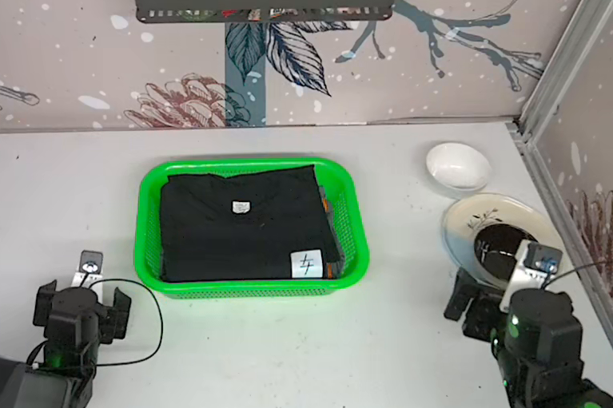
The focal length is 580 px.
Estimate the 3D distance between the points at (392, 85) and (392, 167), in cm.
18.4
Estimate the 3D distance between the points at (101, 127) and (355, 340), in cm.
69.1
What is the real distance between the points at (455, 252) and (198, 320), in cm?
46.8
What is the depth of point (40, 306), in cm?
86.1
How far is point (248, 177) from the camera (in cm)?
106.0
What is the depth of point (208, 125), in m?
1.27
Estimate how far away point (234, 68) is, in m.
1.19
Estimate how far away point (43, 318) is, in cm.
86.9
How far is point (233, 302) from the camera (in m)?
0.97
